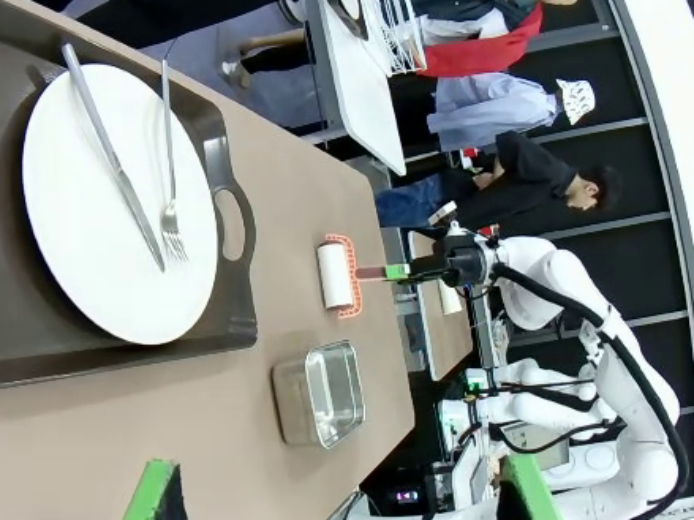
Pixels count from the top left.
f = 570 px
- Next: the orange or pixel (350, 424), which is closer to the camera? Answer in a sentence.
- I don't see the orange anywhere in the frame.
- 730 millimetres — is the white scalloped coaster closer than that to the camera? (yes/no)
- The camera can't see the white scalloped coaster from here.
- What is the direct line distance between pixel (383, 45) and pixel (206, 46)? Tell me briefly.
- Close to 978 millimetres.
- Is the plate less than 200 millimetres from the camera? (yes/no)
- No
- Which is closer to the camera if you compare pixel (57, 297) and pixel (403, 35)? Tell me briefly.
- Going with pixel (57, 297).
